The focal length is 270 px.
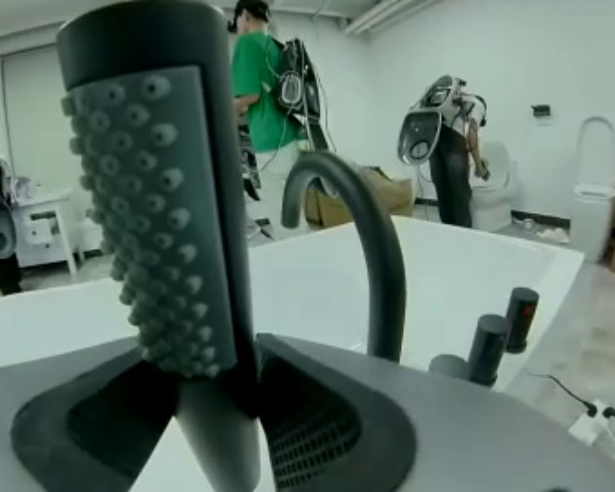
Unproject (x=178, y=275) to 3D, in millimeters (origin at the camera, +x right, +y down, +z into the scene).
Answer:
(-31, 8, 61)

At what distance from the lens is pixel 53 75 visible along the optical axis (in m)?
1.767

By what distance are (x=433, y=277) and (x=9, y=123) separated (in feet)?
13.091

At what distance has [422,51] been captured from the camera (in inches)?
118.24

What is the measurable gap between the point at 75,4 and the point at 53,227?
2.496 metres

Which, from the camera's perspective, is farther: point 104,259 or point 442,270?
point 104,259

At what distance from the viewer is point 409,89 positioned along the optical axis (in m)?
3.371

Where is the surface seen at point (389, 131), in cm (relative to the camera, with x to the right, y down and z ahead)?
(126.6, -161.5, 388.2)

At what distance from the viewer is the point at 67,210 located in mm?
2069

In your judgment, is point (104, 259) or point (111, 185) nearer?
point (111, 185)

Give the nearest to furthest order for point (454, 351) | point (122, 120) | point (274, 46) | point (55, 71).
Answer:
point (122, 120) → point (454, 351) → point (274, 46) → point (55, 71)

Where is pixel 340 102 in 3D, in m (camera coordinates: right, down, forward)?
(0.561, -1.987, 3.631)

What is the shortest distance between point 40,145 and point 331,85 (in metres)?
3.869

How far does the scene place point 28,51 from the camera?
4.897 feet

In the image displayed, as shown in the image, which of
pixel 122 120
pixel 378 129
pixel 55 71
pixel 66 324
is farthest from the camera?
pixel 378 129

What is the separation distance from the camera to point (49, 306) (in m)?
0.564

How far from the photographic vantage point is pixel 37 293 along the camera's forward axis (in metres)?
0.541

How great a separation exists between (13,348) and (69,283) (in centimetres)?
185.5

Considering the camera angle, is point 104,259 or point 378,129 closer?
point 104,259

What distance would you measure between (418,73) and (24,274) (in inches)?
203.25

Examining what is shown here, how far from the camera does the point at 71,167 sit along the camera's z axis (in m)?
2.202

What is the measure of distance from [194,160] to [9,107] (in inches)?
150.92

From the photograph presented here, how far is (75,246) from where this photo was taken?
2.227 meters
